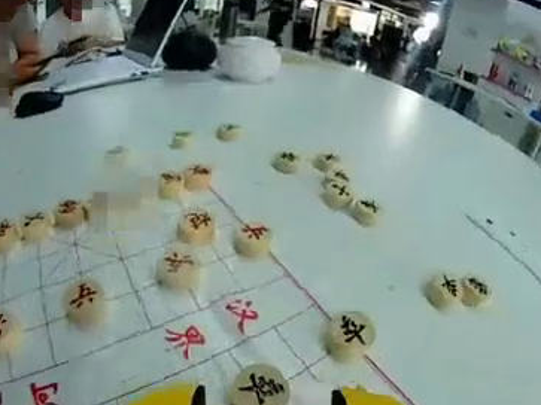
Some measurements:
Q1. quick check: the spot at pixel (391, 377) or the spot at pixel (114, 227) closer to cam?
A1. The nearer to the camera, of the spot at pixel (391, 377) and the spot at pixel (114, 227), is the spot at pixel (391, 377).

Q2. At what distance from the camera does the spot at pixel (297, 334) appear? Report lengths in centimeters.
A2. Seen from the camera, the spot at pixel (297, 334) lies at a depth of 16.0 cm.

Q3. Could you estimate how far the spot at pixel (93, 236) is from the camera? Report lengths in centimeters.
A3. Seen from the camera, the spot at pixel (93, 236) lies at a depth of 20.2 cm.

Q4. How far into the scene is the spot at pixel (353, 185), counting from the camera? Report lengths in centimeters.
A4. The spot at pixel (353, 185) is at a depth of 30.6 cm.

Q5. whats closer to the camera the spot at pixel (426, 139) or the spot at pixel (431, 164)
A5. Of the spot at pixel (426, 139) and the spot at pixel (431, 164), the one in front from the camera's view is the spot at pixel (431, 164).

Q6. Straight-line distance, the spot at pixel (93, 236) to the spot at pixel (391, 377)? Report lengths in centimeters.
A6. The spot at pixel (93, 236) and the spot at pixel (391, 377) are 21.6 cm apart.

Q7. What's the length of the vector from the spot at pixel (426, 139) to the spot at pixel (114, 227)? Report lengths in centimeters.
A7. As the crow flies, the spot at pixel (426, 139) to the spot at pixel (114, 227) is 48.8 cm.

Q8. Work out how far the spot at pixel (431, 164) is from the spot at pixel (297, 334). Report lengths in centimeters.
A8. As the crow flies, the spot at pixel (431, 164) to the spot at pixel (297, 334) is 33.9 cm.

